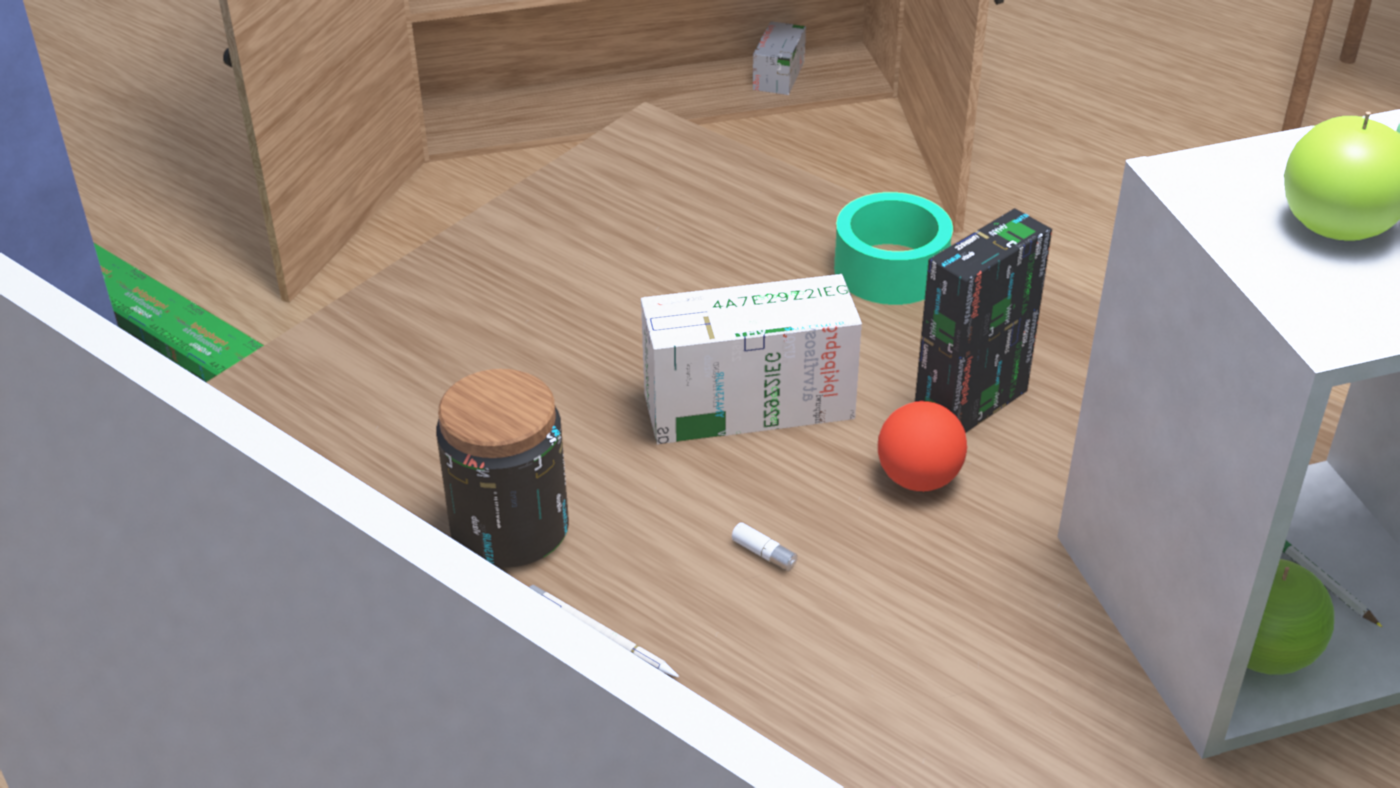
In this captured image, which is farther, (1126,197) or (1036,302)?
(1036,302)

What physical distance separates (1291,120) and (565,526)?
191.7 cm

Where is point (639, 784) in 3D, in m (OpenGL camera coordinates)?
(-0.024, -0.157, -0.700)

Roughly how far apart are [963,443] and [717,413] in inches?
7.54

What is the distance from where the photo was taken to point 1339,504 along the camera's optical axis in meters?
1.28

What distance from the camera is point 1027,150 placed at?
2.88 meters

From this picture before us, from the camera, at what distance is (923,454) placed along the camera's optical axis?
1.27 m

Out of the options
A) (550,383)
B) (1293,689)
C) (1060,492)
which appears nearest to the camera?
(1293,689)

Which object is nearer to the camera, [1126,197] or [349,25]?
[1126,197]

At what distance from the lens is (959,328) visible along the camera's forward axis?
1.27 metres

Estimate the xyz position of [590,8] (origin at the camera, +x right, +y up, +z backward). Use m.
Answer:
(-0.186, 0.655, -2.952)

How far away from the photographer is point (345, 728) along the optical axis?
877 mm

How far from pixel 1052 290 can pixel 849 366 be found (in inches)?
10.13

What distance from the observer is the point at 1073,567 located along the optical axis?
1250 millimetres

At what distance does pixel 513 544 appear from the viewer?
4.040 ft

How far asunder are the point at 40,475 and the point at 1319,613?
2.582 feet

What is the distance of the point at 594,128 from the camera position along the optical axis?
9.560 ft
